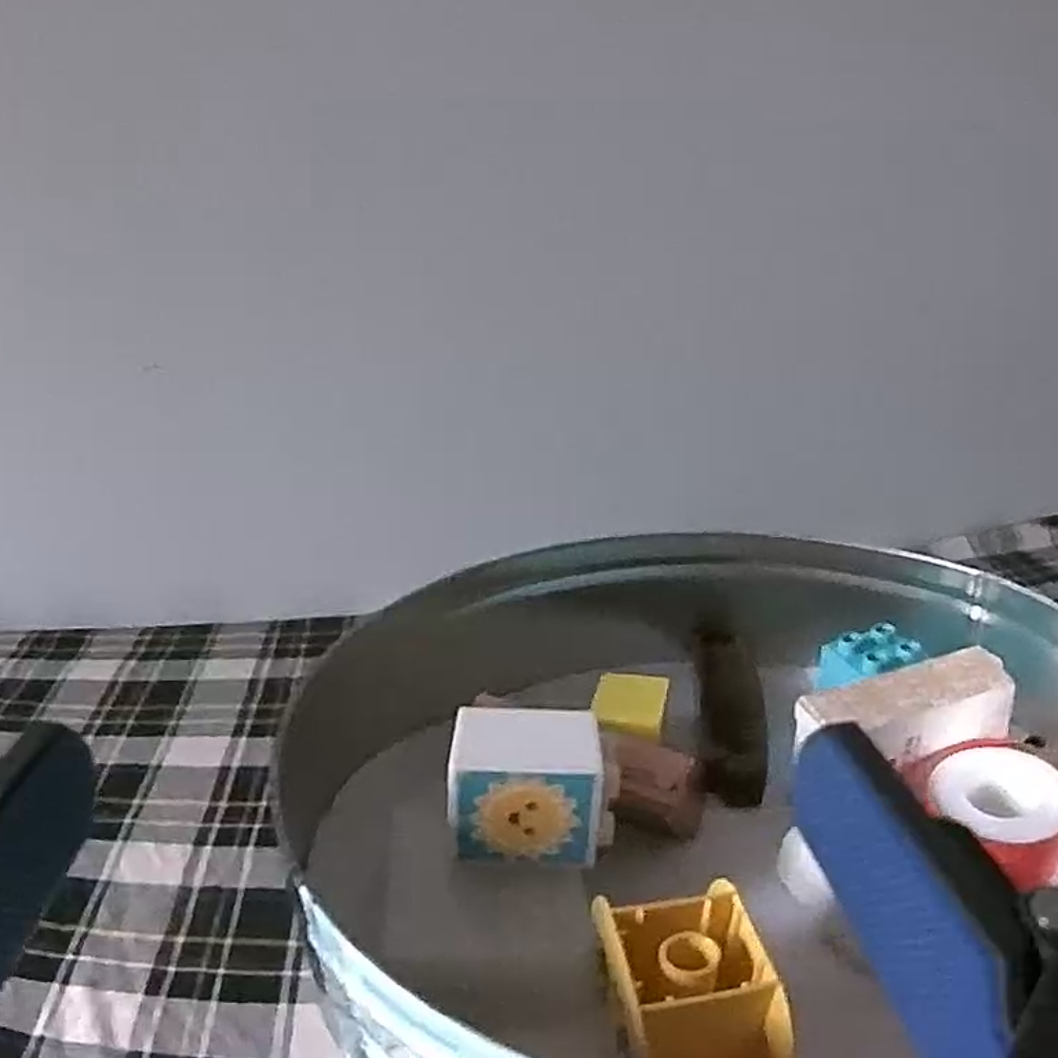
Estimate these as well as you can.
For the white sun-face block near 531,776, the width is 0.04 m.
